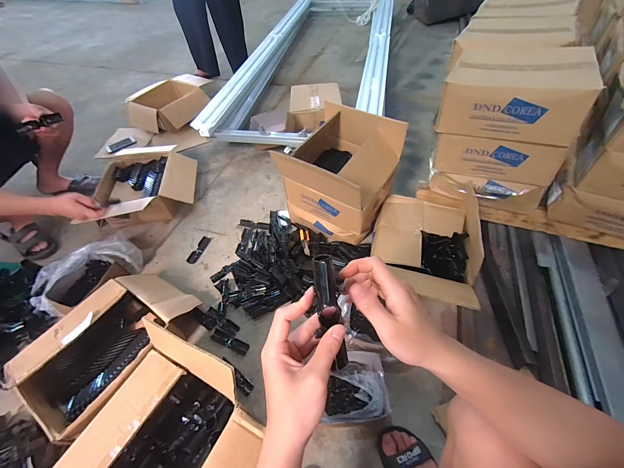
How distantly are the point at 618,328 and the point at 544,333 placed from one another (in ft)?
0.59

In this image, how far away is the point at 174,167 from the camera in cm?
122.1

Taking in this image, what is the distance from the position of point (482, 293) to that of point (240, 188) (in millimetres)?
1051

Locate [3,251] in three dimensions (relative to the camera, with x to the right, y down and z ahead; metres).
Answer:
(-1.330, 0.075, 1.208)

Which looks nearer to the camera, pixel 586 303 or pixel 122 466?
pixel 122 466

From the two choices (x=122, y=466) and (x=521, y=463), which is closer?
(x=521, y=463)

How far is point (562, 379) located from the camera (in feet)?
2.38

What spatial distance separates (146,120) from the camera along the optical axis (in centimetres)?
164.4

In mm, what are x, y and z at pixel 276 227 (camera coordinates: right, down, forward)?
(-142, -26, 1127)

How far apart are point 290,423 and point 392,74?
2.10m

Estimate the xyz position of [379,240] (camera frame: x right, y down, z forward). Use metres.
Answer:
(0.222, 0.020, 0.927)

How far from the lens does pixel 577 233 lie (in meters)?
0.89

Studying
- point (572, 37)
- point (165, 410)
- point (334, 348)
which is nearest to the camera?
point (334, 348)

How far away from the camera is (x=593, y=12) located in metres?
1.04

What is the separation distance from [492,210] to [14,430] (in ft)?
4.99

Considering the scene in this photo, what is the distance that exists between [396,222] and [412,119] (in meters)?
0.82

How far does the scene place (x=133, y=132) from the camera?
1.64 meters

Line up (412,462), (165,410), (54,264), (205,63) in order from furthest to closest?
(205,63)
(54,264)
(165,410)
(412,462)

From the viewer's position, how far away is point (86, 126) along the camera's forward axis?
69.03 inches

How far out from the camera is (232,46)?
1835mm

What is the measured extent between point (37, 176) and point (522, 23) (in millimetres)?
2031

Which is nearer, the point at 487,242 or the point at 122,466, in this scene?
the point at 122,466

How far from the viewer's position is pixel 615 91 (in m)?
0.69
